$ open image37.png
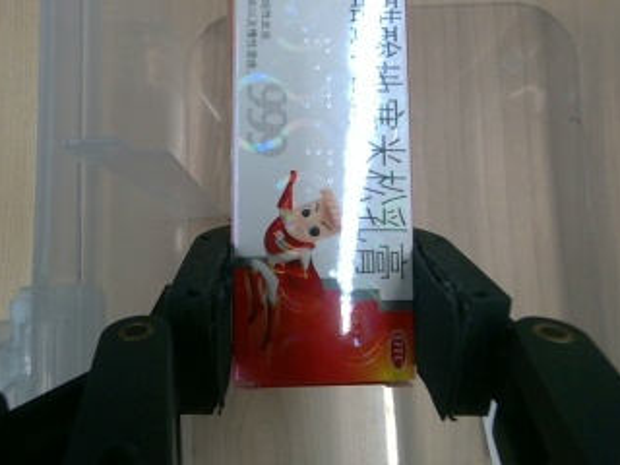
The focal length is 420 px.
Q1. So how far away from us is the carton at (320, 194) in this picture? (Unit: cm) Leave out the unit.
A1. 9.4

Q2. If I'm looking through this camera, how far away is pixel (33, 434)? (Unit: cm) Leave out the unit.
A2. 6.0

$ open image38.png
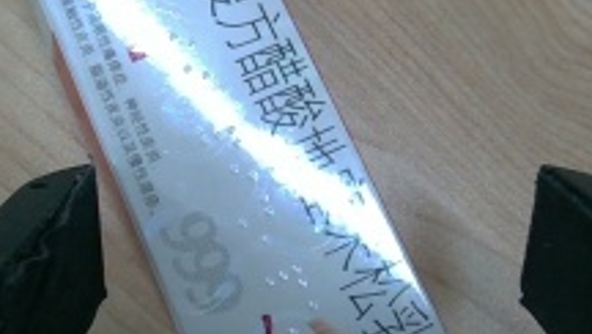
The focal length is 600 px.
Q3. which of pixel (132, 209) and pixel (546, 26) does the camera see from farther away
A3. pixel (546, 26)

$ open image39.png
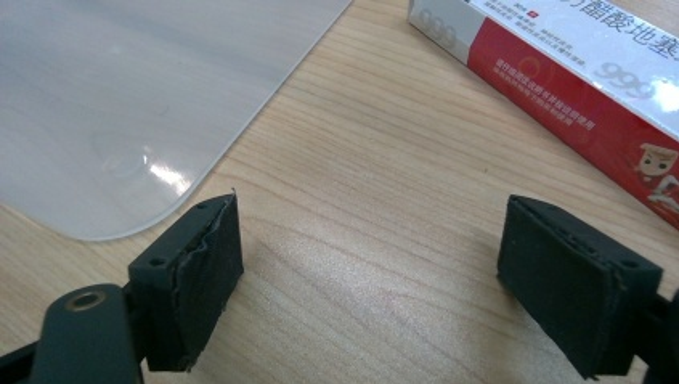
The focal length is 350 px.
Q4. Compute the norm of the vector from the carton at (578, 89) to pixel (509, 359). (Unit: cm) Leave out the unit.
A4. 8.7

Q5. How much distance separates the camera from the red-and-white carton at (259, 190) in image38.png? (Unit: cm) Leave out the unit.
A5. 9.9

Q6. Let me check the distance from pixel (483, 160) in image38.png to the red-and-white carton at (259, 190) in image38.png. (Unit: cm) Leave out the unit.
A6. 5.8

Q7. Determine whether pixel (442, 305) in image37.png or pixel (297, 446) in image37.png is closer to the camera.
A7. pixel (442, 305) in image37.png

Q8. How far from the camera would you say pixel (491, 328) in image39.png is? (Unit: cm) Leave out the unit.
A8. 9.4

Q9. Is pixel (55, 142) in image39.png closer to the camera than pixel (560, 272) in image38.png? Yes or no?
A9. No.

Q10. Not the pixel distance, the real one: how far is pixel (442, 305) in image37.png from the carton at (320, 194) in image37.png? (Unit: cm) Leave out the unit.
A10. 3.4

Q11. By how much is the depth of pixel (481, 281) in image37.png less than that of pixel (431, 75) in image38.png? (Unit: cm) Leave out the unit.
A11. 5.4

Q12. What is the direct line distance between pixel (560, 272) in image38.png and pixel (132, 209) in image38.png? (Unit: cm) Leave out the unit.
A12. 6.7

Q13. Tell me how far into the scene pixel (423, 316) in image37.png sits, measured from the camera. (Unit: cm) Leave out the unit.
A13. 9.0

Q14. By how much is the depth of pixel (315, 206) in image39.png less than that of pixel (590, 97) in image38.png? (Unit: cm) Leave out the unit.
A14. 2.5

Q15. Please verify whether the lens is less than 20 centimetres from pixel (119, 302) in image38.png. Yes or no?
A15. Yes.

